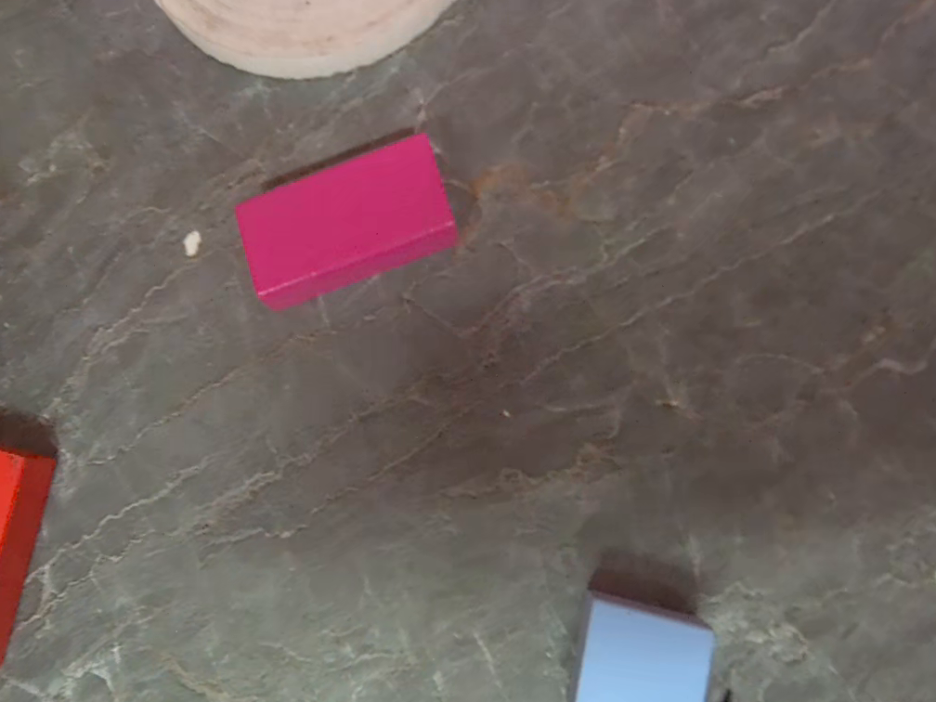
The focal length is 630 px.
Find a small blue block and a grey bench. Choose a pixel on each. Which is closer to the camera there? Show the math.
Small blue block: at (642, 674), depth ~ 15.5 cm
Grey bench: at (909, 246), depth ~ 17.5 cm
Depths: 15.5 < 17.5
Answer: small blue block
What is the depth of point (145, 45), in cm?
21.0
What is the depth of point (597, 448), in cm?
17.7
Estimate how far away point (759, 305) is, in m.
0.18
